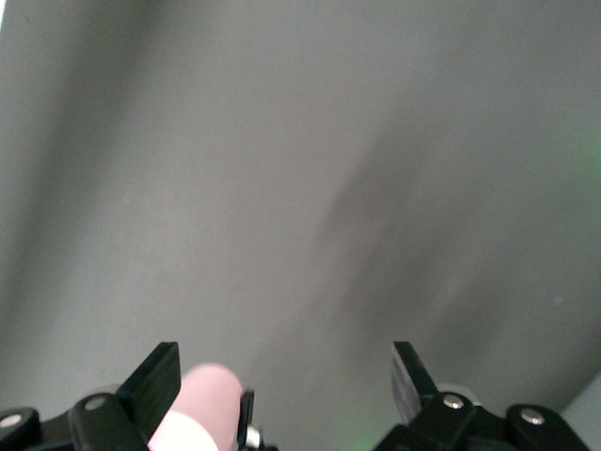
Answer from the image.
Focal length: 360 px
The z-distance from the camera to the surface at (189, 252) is 63.2 cm.
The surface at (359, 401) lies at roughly 73.4 cm from the camera.
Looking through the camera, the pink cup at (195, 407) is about 28.4 cm away.
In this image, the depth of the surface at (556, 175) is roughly 59.0 cm.
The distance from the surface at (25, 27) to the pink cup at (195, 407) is 58.3 cm.
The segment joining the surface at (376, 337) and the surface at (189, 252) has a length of 37.9 cm.
